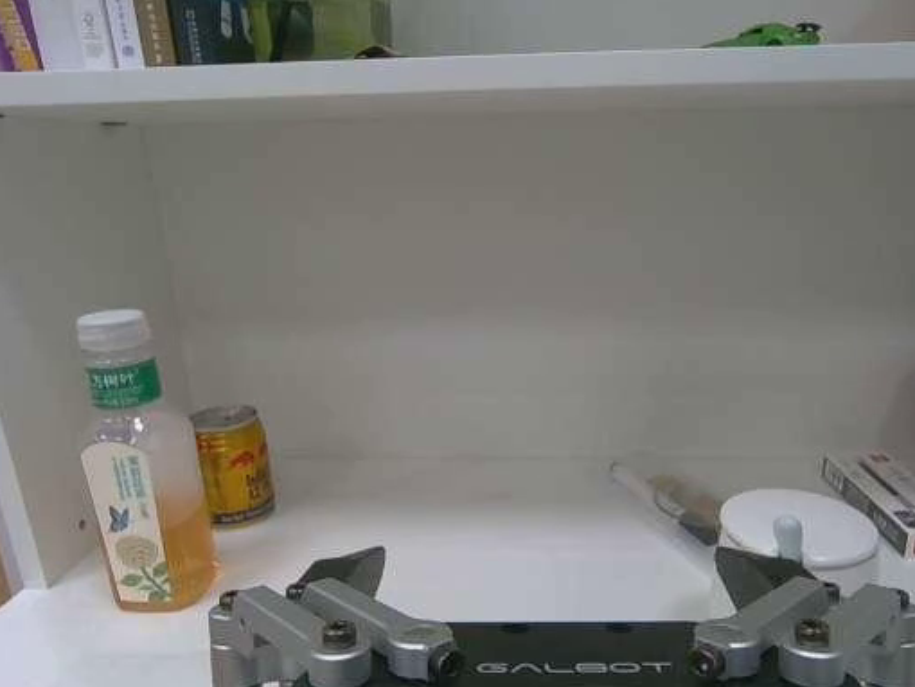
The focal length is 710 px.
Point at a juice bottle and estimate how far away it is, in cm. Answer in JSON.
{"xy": [139, 455], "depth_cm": 45.0}
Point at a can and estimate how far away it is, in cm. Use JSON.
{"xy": [230, 432], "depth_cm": 57.8}
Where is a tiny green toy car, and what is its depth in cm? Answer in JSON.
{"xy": [770, 33], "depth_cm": 44.8}
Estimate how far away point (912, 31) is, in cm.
57.8
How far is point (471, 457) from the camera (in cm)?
72.3
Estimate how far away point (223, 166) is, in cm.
64.3
